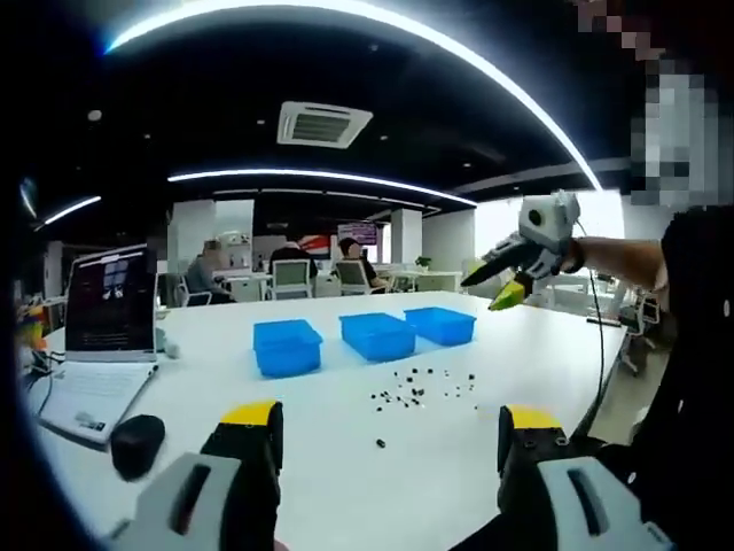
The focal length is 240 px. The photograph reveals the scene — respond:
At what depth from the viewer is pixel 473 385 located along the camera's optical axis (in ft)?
1.119

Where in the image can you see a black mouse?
(138,442)

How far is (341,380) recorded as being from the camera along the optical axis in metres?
0.363

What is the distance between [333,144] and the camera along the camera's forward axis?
2.502 m

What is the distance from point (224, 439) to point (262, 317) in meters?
0.785

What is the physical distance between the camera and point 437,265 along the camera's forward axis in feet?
17.626

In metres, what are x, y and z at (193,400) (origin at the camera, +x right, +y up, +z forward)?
(-0.272, -0.148, 0.241)

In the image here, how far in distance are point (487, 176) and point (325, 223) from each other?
11.339ft

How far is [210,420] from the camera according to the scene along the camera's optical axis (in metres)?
0.211

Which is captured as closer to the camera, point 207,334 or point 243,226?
point 207,334

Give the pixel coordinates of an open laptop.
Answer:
(109,310)

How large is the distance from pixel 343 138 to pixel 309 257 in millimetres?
1499

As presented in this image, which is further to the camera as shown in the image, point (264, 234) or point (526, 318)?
point (264, 234)

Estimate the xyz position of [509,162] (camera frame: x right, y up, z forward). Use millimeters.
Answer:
(1936, 2060, 2948)

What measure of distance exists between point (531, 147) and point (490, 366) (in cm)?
342.1

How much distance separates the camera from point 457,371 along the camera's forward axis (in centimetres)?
39.3

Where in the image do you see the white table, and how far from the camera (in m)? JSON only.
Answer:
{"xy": [344, 459], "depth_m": 0.192}

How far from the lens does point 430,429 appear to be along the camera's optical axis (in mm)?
241

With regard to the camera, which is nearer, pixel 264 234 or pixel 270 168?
pixel 270 168

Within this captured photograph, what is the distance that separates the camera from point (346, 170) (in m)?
3.609
